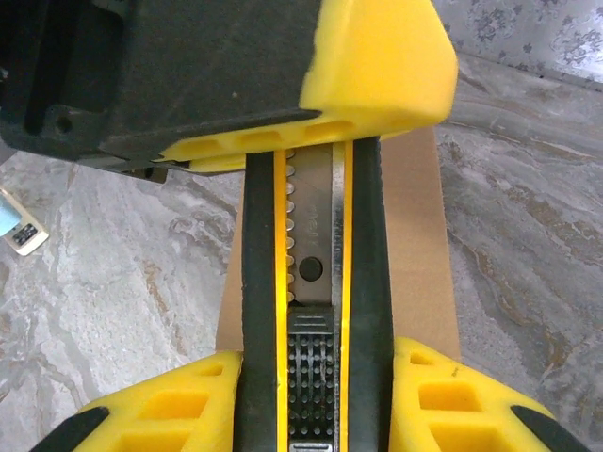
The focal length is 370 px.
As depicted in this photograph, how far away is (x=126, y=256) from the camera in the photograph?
16.92 inches

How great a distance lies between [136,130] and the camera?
0.185 ft

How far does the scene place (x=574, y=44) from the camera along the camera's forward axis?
1.542 feet

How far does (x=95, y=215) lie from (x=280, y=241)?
464mm

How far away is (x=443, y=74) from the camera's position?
79 mm

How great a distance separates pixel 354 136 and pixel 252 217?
0.03 metres

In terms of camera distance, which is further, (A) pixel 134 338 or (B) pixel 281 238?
(A) pixel 134 338

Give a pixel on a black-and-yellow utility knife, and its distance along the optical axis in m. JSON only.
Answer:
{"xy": [311, 273], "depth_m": 0.084}

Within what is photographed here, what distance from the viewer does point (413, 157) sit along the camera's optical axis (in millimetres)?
243

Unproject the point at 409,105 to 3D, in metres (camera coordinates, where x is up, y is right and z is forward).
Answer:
(0.024, 0.021, 0.072)

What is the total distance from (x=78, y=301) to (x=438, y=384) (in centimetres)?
44.1

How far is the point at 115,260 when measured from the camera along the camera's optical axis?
0.43 m

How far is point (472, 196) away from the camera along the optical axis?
16.43 inches

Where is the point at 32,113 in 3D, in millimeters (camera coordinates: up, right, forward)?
(19, -45, 60)

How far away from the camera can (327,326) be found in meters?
0.08

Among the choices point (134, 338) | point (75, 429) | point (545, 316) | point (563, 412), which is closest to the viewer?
point (75, 429)

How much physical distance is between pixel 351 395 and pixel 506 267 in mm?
356

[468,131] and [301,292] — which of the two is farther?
[468,131]
